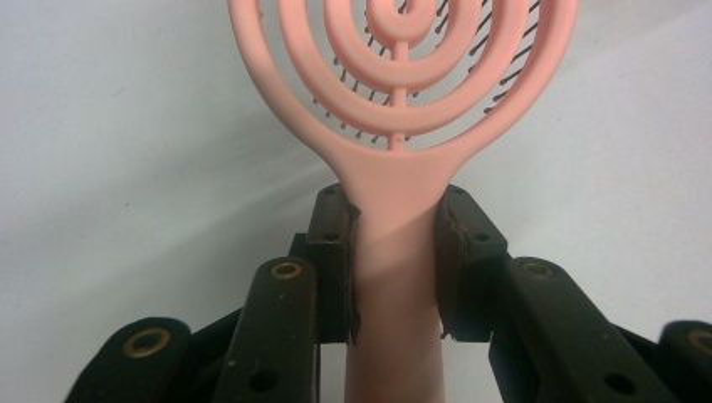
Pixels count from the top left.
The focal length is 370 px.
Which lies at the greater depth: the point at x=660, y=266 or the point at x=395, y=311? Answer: point at x=660, y=266
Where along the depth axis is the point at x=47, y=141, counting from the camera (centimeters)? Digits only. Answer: 15.5
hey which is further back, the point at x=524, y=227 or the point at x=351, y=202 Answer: point at x=524, y=227
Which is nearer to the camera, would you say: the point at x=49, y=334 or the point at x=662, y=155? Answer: point at x=49, y=334
